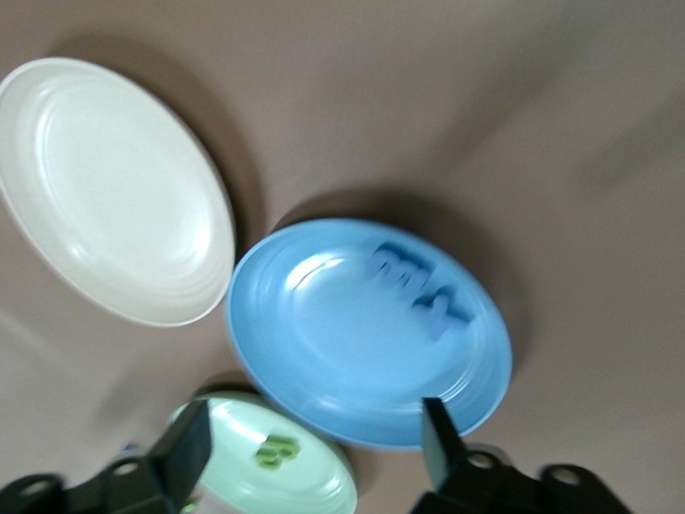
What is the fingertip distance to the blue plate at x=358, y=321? The gap between the jaw tips and the blue plate at x=358, y=321 is about 13.4 cm.
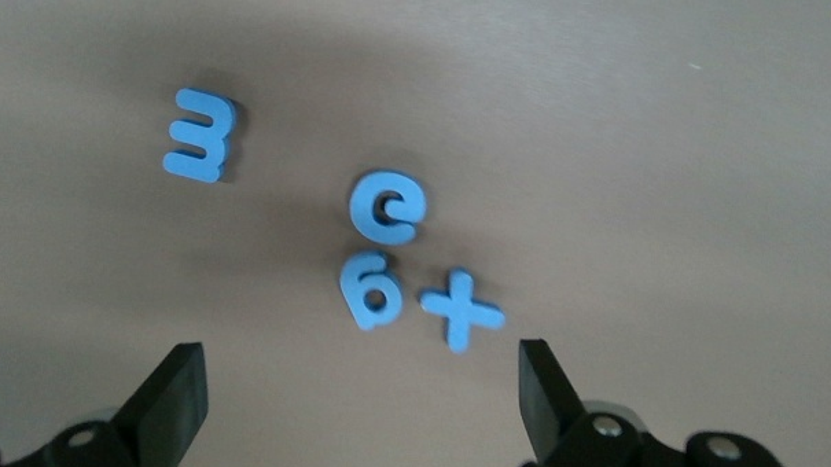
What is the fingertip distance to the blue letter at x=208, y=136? The gap between the jaw tips and the blue letter at x=208, y=136 is about 11.3 cm.
